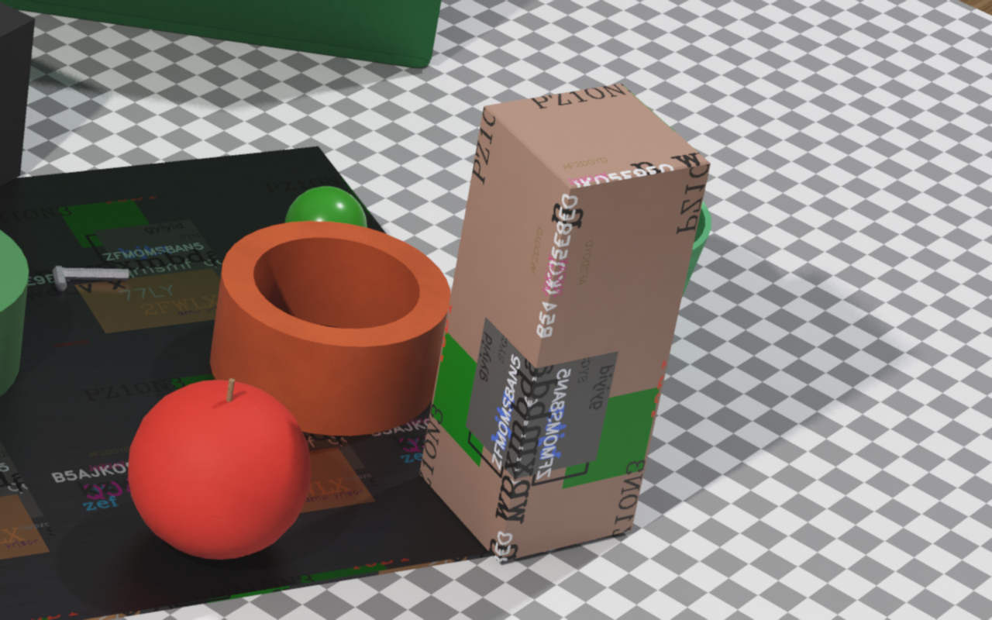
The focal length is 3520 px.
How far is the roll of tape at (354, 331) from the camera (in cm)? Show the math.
True span ~ 10.2 cm
Edge pixels: (216, 312), (441, 344)
Span in the image = sqrt((441 - 216)**2 + (344 - 312)**2) = 227 px
Distance from the camera = focal length * true span / span in the image = 3520 * 10.2 / 227 = 158.2 cm
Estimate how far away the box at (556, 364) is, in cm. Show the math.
True span ~ 20.6 cm
Edge pixels: (523, 556), (605, 86)
Span in the image = sqrt((605 - 523)**2 + (556 - 86)**2) = 477 px
Distance from the camera = focal length * true span / span in the image = 3520 * 20.6 / 477 = 152.0 cm
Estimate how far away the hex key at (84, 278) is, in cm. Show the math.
True span ~ 3.5 cm
Edge pixels: (54, 278), (128, 278)
Span in the image = 128 - 54 = 74 px
Distance from the camera = focal length * true span / span in the image = 3520 * 3.5 / 74 = 166.5 cm
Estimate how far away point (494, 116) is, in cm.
145.0
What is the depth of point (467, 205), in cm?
148.0
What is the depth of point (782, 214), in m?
1.805
